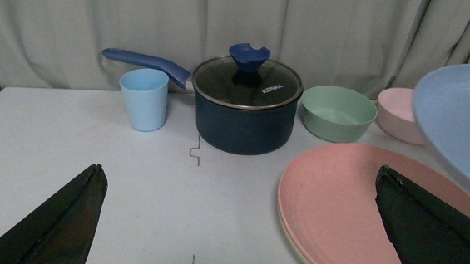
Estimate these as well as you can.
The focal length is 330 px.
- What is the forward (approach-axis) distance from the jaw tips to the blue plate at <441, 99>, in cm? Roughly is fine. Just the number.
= 23
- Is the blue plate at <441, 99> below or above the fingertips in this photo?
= above
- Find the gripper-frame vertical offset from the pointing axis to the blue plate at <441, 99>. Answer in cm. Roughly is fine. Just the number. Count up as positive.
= -11
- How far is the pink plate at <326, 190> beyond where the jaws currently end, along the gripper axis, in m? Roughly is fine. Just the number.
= 0.23
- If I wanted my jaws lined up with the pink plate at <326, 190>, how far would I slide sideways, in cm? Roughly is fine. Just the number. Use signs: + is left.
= -15
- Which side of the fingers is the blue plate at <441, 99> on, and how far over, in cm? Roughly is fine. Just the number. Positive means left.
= -25
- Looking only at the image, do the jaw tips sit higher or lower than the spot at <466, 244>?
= higher
